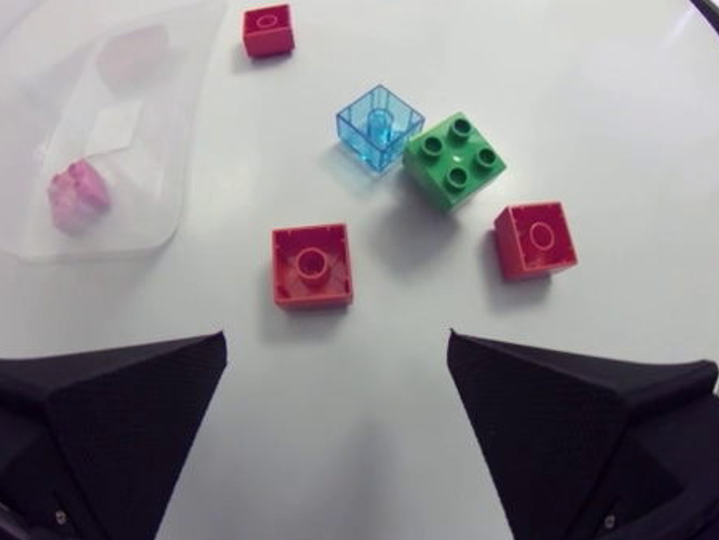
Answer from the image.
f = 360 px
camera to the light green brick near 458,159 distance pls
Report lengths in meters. 0.14 meters
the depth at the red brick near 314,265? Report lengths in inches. 6 inches
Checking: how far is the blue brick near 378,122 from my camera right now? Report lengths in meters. 0.17 meters
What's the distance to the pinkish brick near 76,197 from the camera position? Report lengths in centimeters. 16 centimeters
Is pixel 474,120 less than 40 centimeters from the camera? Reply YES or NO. YES
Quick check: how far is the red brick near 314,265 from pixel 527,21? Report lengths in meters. 0.26 meters
